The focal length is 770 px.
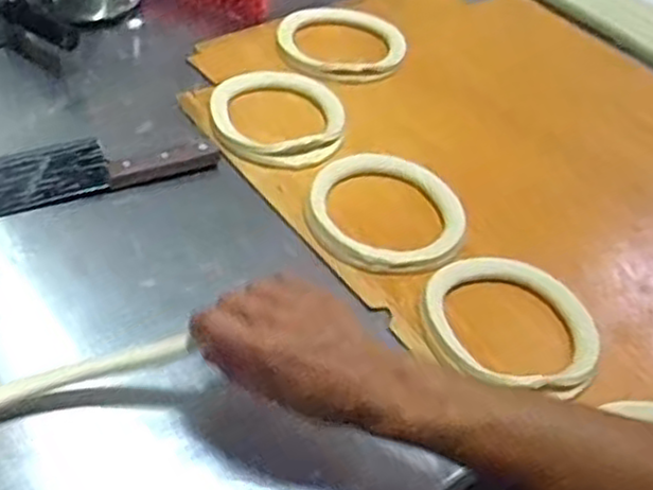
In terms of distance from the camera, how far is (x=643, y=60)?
1043mm

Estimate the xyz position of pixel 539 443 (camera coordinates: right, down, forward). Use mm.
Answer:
(124, 121, 483)

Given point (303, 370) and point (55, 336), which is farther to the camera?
point (55, 336)

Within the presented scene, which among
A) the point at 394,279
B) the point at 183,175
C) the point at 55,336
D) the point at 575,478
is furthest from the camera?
the point at 183,175

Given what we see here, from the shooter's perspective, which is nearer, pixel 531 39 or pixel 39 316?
pixel 39 316

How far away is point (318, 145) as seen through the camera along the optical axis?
2.728 feet

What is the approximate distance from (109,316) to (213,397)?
0.125 metres

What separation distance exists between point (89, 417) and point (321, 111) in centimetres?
44.8

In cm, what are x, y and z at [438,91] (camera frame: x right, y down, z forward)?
(13.9, -20.0, 105.0)

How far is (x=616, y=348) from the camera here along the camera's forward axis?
0.720 metres

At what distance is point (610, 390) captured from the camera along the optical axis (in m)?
0.706

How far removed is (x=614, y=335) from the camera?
0.728m

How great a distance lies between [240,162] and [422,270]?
0.232m

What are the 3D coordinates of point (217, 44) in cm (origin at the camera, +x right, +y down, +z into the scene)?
(-14.2, -25.2, 97.0)

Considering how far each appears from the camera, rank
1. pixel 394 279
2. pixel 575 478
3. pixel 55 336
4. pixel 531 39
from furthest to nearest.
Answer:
pixel 531 39
pixel 394 279
pixel 55 336
pixel 575 478

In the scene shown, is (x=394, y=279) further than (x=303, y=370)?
Yes

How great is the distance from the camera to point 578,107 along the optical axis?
0.976 meters

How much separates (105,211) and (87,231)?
1.19 inches

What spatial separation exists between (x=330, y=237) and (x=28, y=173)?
312mm

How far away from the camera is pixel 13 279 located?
671mm

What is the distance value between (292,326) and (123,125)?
0.436 meters

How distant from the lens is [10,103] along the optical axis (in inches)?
33.35

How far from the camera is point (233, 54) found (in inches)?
38.31
